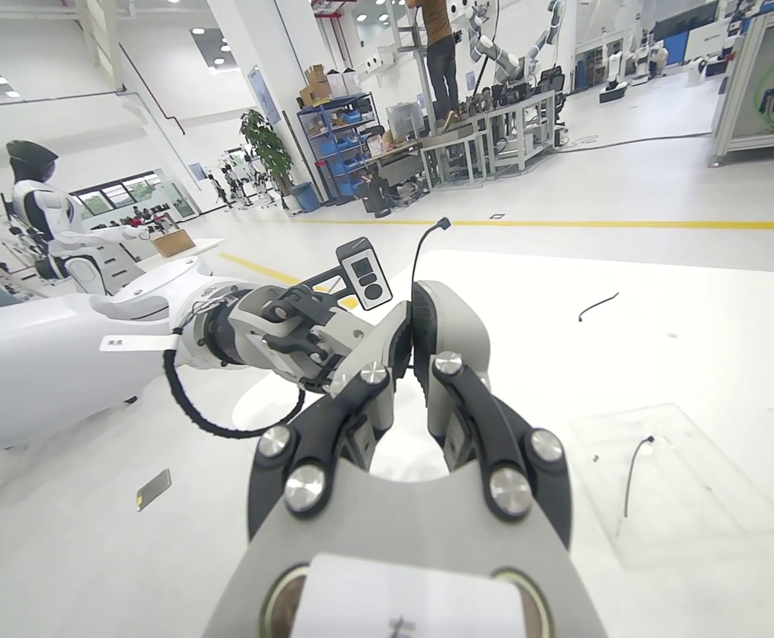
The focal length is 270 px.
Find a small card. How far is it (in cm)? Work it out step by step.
Position in the image: (351, 597)
Endpoints: (302, 596), (519, 596)
Size in pixels = 519 - 302 = 217 px
True size: about 3.5 cm
Depth = focal length * true size / size in pixels = 270 * 3.5 / 217 = 4.4 cm
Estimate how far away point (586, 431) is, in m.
0.278
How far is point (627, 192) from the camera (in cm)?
233.5
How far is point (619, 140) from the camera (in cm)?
349.7
